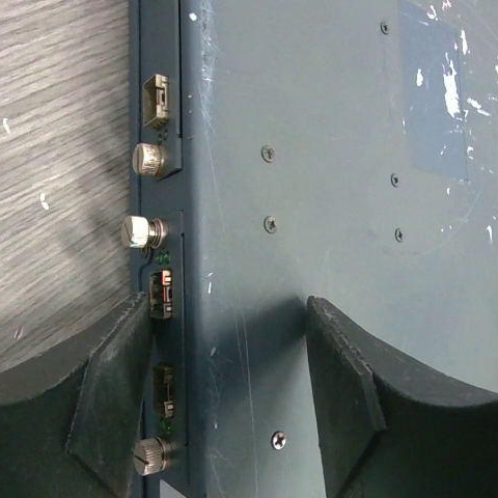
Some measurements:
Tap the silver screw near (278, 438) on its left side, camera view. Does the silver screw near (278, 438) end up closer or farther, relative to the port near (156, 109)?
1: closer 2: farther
2
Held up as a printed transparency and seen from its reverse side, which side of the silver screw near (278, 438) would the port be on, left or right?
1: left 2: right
2
